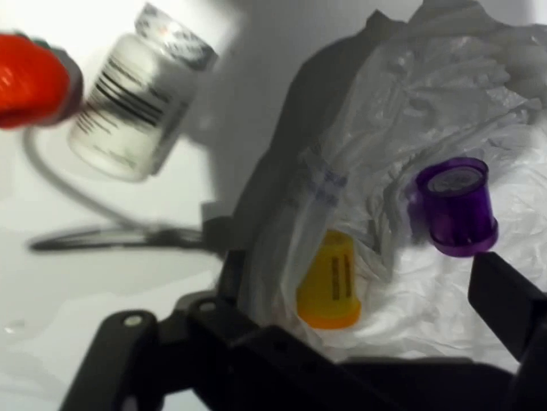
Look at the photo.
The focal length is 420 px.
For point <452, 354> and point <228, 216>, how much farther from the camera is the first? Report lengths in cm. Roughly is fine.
5cm

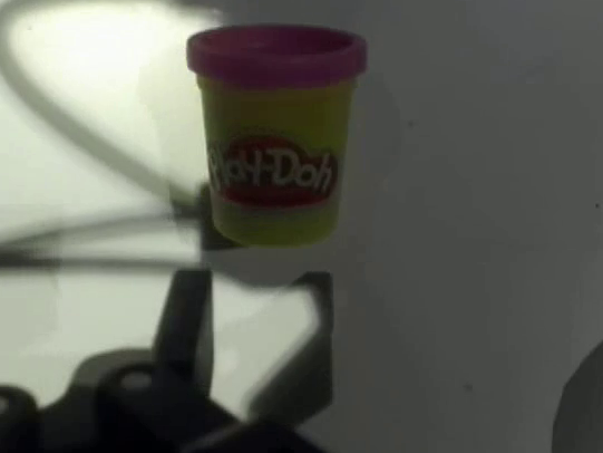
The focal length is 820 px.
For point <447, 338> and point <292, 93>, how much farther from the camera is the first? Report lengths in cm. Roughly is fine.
7cm

